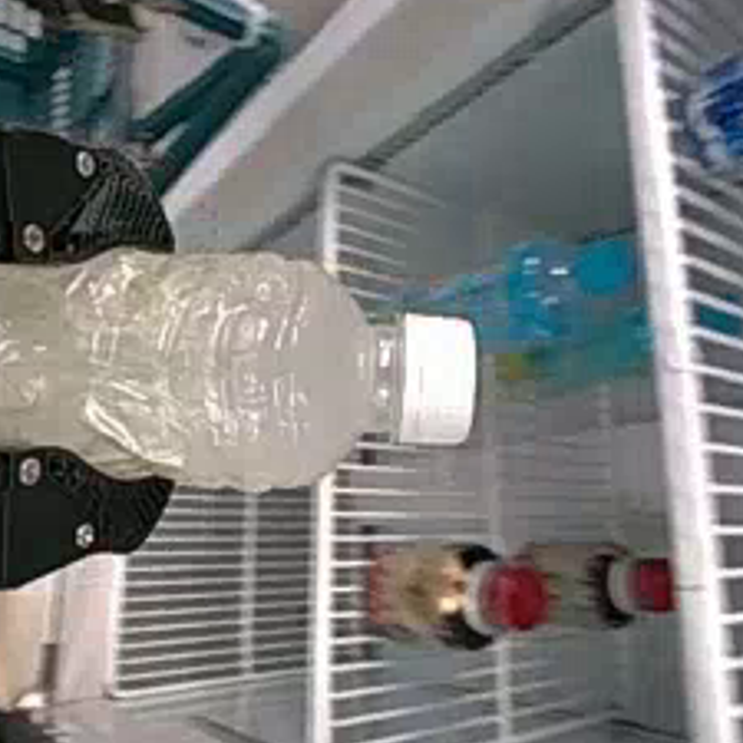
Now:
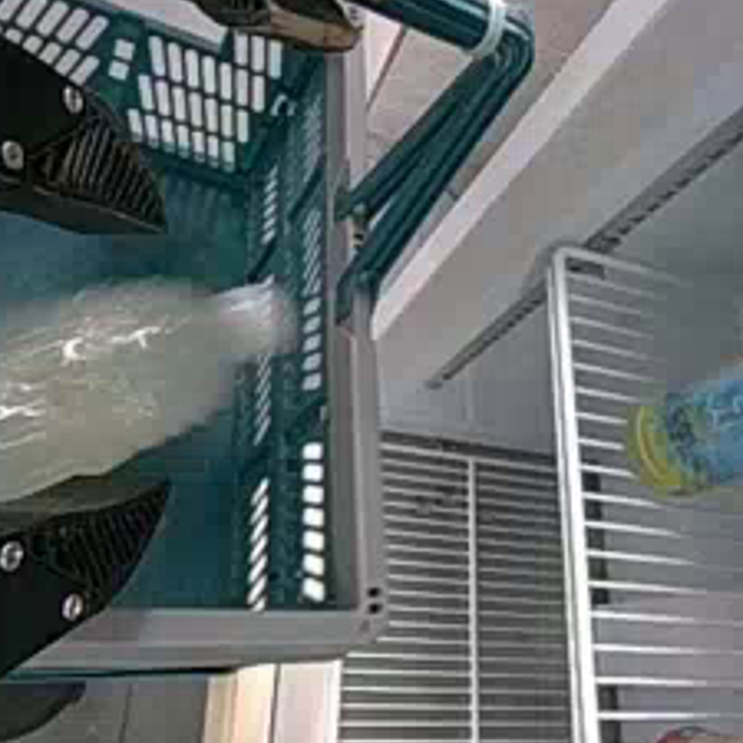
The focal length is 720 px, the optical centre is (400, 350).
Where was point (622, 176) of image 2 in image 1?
[386, 111]
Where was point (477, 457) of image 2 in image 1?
hidden
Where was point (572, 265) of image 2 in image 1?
[345, 179]
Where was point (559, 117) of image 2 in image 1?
[334, 55]
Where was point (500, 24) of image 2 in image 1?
[256, 29]
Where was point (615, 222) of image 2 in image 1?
[381, 147]
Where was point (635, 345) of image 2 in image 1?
[394, 251]
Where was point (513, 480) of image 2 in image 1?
hidden
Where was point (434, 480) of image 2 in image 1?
hidden
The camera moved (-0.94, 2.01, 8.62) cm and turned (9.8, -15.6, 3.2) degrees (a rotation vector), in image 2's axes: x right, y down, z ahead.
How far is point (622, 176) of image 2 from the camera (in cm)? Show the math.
Same point in image 1: (386, 111)
Lens distortion: small
Corrected for the turn = (386, 111) rotated by (-9.8, 15.6, -3.2) degrees = (573, 233)
Shift in y = 233 - 176 = 57 px
Pixels from centre = 233 - 350 = -117 px
Depth = (focal length × move down - pixels from centre × move ahead) / shift = (720 × 2.01 - (-117) × 8.62) / 57 = (1447.2 - (-1008.54)) / 57 = 2455.74 / 57 = 43.1 cm
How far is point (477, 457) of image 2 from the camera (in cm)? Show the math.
Same point in image 1: hidden, so can't triangulate
Depth ≈ 90.5 cm
